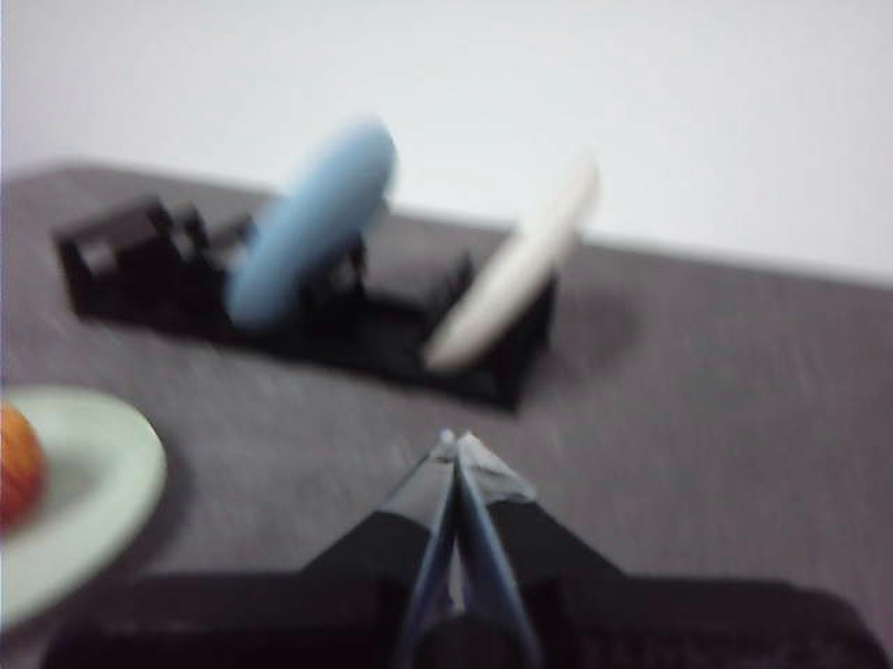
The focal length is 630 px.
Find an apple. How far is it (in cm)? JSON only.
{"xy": [17, 467], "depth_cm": 32.5}
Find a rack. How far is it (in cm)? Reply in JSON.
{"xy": [155, 272], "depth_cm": 55.4}
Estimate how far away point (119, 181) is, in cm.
91.2
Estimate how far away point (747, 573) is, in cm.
34.6
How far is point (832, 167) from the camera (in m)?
0.682
